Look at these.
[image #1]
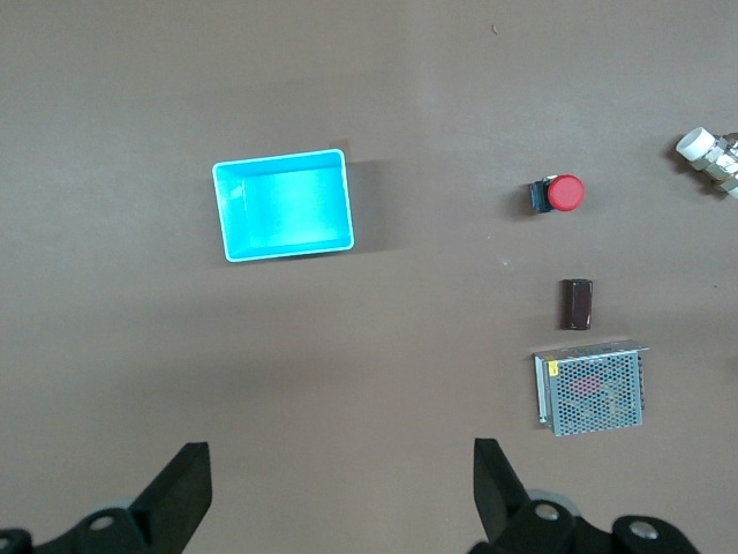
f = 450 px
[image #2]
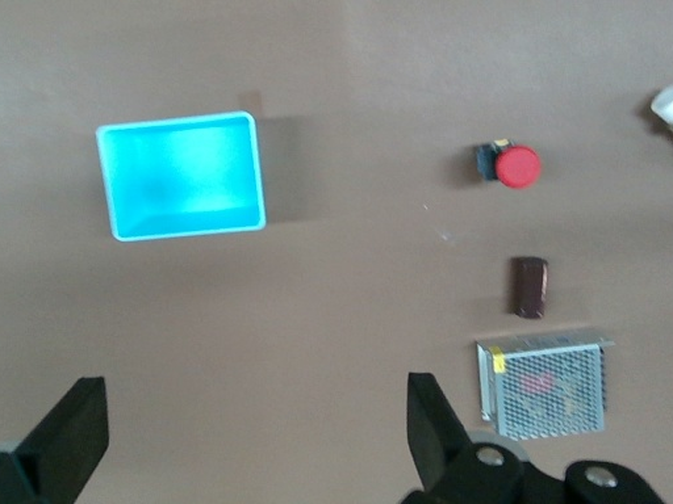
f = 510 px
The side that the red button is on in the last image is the right.
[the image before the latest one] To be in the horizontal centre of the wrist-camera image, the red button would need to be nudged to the left.
